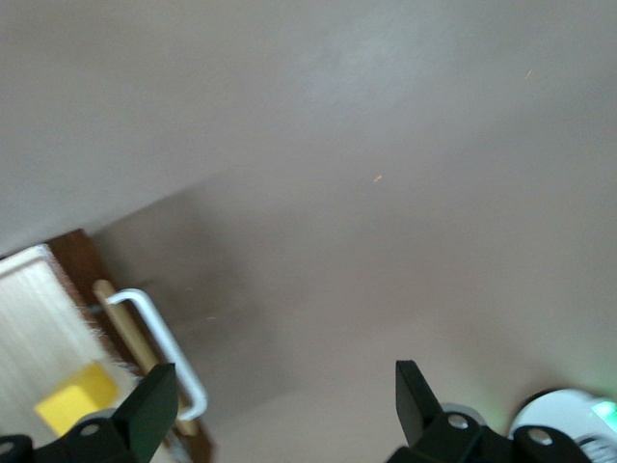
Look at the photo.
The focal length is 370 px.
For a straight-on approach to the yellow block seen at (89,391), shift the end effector 22 centimetres to the left and 13 centimetres down.
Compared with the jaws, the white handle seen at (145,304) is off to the left.
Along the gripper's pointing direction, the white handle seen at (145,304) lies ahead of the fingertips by 22 centimetres.
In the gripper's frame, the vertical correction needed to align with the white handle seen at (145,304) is 4 centimetres down.
